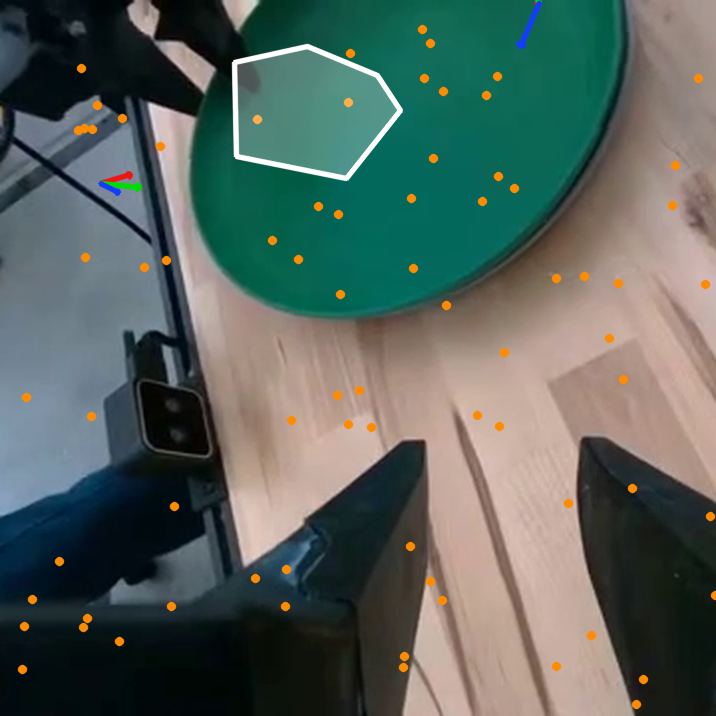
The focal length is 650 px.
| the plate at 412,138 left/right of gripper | left |
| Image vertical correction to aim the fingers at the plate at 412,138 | up |
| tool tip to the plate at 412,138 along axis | 27.8 centimeters |
